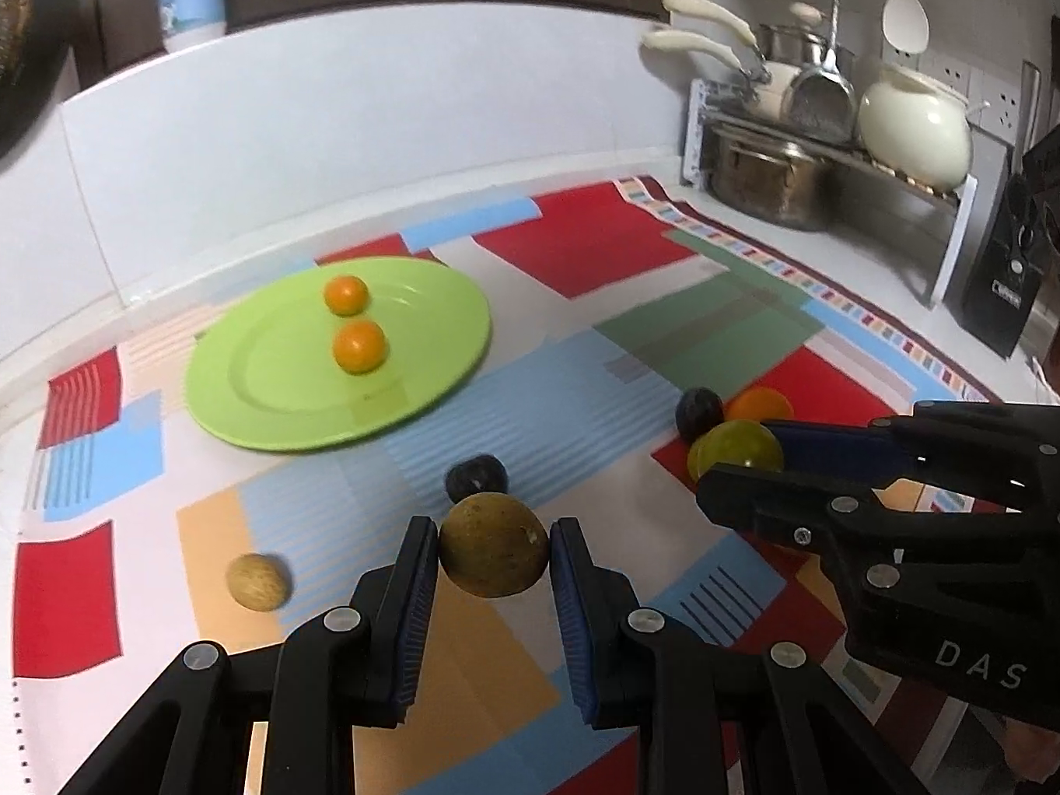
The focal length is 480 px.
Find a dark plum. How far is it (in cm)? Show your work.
Pixel: (475, 474)
Edge pixels: (444, 483), (506, 471)
Size in pixels = √((506 − 444)² + (483 − 471)²) = 63 px
Physical size ≈ 2.8 cm
Distance = focal length × physical size / size in pixels = 480 × 2.8 / 63 = 21.3 cm
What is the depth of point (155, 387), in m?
0.306
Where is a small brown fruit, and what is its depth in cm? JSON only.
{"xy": [256, 582], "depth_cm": 17.2}
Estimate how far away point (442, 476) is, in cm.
23.7
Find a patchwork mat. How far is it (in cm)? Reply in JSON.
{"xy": [770, 316], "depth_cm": 33.9}
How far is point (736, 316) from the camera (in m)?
0.338
